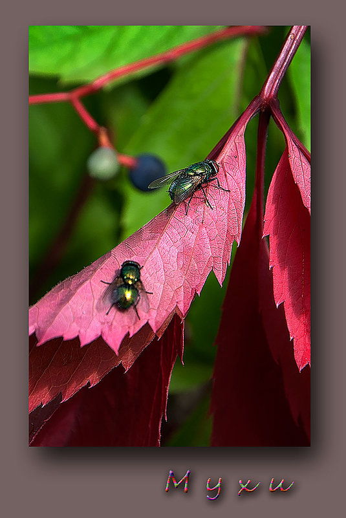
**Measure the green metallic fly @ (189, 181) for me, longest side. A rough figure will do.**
0.01 metres

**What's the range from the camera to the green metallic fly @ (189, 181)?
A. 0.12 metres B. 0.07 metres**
A. 0.12 metres

